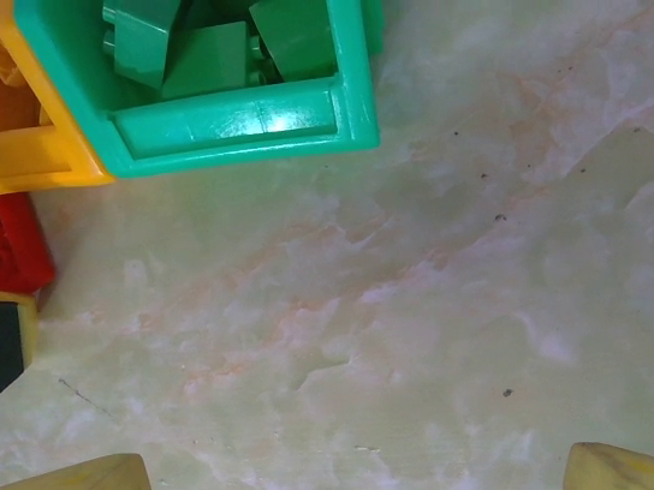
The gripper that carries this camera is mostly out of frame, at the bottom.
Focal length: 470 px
- the orange bin @ <9, 153> along-axis distance ahead of gripper: 5.5 in.
- the orange-yellow bin @ <37, 156> along-axis distance ahead of gripper: 5.5 in.
- fingertip line-up move for the orange-yellow bin @ <37, 156>: 5.4 in left and 1.6 in up.
- the orange bin @ <9, 153> side-to-side offset from the gripper axis: 5.9 in left.
- Image-frame vertical shift to point the fingers at the orange bin @ <9, 153>: Up.
